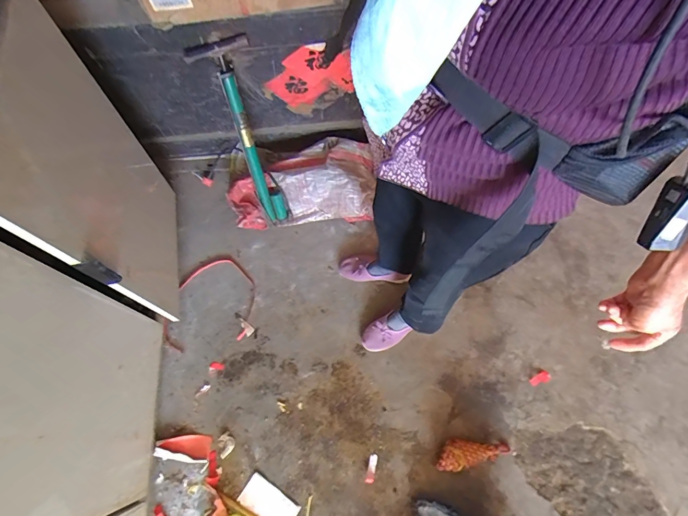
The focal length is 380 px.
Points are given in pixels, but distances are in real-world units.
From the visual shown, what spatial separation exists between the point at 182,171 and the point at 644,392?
165.1 cm

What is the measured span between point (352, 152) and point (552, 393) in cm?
96.3

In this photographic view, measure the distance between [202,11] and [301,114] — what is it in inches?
17.25

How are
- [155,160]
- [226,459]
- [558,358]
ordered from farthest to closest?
[155,160]
[558,358]
[226,459]

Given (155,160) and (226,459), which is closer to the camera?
(226,459)

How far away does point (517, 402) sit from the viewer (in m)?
1.11

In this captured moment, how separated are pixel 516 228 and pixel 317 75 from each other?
33.96 inches

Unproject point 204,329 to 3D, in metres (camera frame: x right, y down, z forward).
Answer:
(-0.417, 0.215, 1.147)

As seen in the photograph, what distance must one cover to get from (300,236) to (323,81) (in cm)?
48.5

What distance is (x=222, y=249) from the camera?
1274mm

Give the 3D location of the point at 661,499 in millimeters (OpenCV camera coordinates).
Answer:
(862, 655, 1037)

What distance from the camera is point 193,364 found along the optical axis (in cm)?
111.5

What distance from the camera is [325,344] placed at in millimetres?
1175

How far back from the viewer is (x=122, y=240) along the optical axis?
120.0 centimetres

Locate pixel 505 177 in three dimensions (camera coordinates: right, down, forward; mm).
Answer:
(158, -78, 373)

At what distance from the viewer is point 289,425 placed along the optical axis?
3.546ft

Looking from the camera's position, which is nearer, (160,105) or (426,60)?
(426,60)

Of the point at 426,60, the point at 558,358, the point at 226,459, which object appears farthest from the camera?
the point at 558,358

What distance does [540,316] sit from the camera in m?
1.22

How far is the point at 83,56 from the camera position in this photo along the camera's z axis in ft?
2.83

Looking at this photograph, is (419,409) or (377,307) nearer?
(419,409)

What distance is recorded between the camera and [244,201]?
1.26 meters

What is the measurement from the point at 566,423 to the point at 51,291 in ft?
4.29
